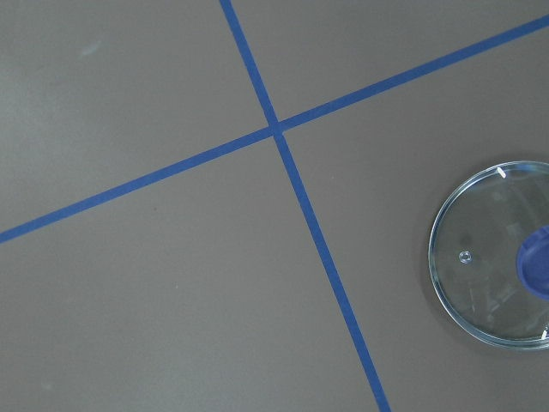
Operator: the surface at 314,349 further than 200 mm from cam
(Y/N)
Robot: Y
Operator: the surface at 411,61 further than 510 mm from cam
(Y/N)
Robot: N
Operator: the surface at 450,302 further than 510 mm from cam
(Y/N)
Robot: N
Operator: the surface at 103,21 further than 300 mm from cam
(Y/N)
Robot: Y
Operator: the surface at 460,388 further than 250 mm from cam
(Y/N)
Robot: Y
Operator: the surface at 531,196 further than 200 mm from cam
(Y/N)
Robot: Y
